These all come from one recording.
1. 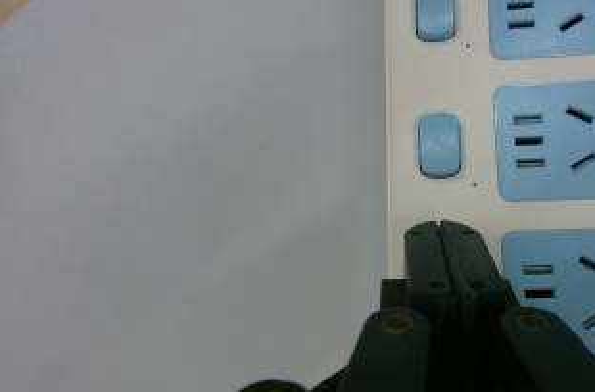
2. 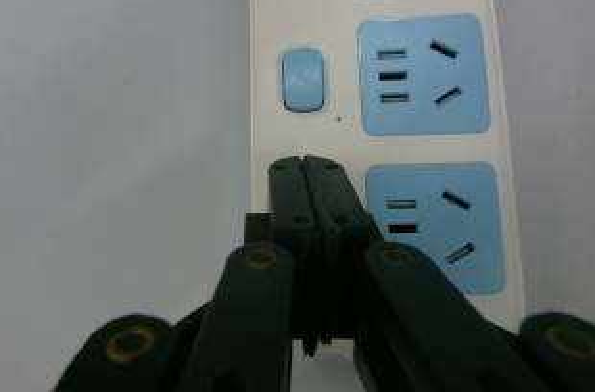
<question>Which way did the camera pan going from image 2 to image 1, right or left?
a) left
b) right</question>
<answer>a</answer>
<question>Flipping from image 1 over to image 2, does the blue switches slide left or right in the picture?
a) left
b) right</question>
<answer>a</answer>
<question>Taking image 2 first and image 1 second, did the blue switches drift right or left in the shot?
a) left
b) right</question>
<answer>b</answer>
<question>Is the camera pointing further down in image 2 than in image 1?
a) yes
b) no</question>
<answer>a</answer>
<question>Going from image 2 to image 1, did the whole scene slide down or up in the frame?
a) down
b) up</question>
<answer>a</answer>
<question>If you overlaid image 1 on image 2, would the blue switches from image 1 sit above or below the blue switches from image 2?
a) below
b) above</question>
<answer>a</answer>
